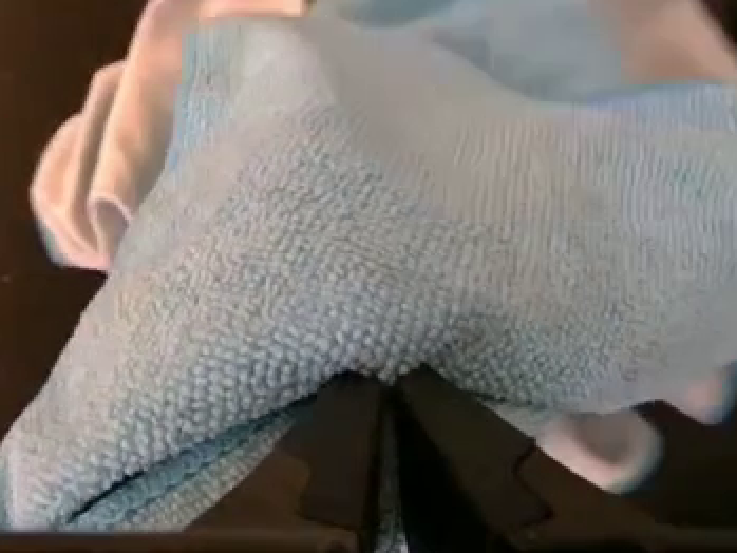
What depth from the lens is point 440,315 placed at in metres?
0.10

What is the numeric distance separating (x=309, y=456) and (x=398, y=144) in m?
0.06

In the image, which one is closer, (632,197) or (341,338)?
(341,338)

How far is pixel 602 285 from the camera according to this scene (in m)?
0.12

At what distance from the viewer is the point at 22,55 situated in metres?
0.27

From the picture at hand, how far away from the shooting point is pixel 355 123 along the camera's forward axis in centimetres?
11.6

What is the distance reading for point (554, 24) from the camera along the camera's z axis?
26.2 centimetres

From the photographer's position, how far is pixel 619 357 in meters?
0.12

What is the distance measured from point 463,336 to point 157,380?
4.5cm

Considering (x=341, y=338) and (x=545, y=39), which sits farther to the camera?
(x=545, y=39)

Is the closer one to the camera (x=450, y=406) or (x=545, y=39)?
(x=450, y=406)

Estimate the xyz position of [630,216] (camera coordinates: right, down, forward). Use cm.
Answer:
(4.8, -1.1, 12.8)

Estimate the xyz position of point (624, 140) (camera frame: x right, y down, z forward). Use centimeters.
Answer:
(5.0, -2.7, 13.8)

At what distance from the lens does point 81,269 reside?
0.27 metres

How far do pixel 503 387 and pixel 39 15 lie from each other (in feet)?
0.82

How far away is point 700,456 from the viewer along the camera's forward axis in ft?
0.92

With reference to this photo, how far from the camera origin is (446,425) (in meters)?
0.08

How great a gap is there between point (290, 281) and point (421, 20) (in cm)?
18.9

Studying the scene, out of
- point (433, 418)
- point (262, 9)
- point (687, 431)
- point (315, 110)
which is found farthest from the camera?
point (687, 431)

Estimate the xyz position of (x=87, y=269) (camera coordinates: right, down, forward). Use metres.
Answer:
(-0.115, -0.003, 0.272)

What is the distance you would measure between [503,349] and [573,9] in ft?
0.65

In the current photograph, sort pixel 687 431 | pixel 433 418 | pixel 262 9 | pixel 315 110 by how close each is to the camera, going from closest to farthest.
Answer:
pixel 433 418 < pixel 315 110 < pixel 262 9 < pixel 687 431

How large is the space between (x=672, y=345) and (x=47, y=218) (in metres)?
0.23
